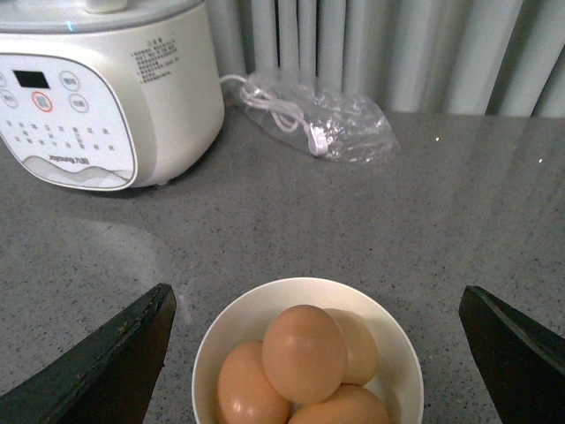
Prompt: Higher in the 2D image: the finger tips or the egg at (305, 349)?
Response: In the 2D image, the finger tips appear higher than the egg at (305, 349).

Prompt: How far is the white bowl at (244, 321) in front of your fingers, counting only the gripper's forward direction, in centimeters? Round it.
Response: The approach-axis offset between the TCP and the white bowl at (244, 321) is 8 cm.

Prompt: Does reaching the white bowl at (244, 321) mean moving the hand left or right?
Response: Compared with the jaws, the white bowl at (244, 321) is off to the left.

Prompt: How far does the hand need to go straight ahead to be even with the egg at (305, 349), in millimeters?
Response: The along-axis distance from the fingertips to the egg at (305, 349) works out to 31 mm.

